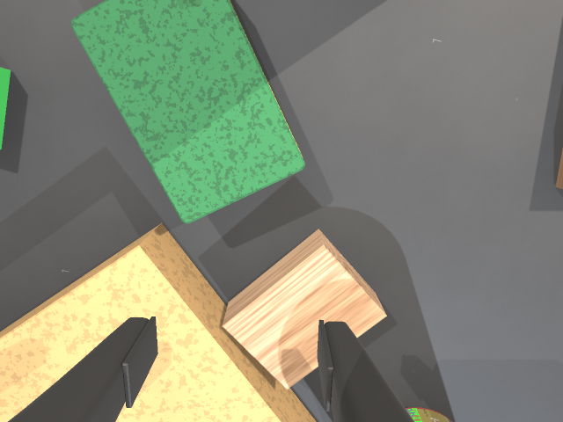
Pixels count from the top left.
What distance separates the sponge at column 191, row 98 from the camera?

16.2 cm.

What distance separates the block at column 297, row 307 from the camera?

19.7 cm.

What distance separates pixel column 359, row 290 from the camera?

19.5 cm.

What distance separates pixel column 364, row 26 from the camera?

18.9 cm.

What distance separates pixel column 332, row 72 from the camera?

19.4 cm.

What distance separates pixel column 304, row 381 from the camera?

24.0 cm.

